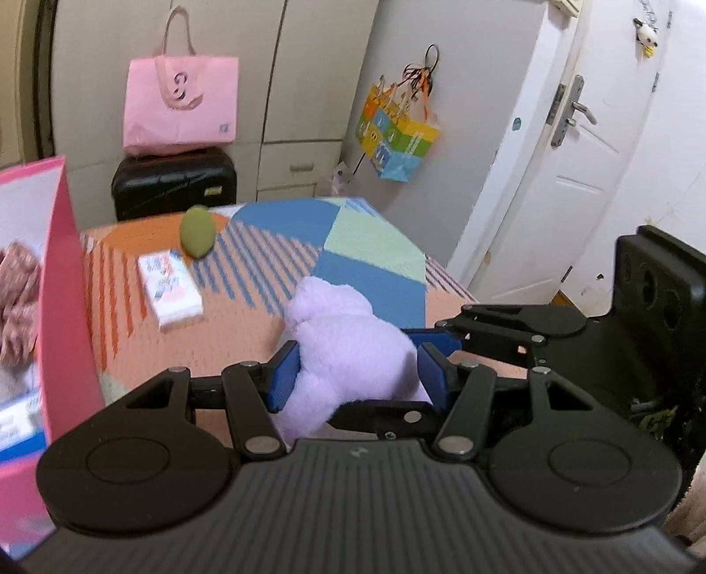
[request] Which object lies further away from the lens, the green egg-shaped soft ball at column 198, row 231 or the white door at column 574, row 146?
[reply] The white door.
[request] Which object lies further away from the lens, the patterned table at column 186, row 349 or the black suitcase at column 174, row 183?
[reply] The black suitcase.
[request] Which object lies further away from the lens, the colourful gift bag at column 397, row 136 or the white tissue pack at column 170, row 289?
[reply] The colourful gift bag.
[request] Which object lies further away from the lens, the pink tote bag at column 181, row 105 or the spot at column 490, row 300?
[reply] The spot at column 490, row 300.
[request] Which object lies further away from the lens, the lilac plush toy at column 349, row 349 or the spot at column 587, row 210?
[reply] The spot at column 587, row 210.
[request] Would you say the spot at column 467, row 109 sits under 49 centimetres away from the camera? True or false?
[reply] False.
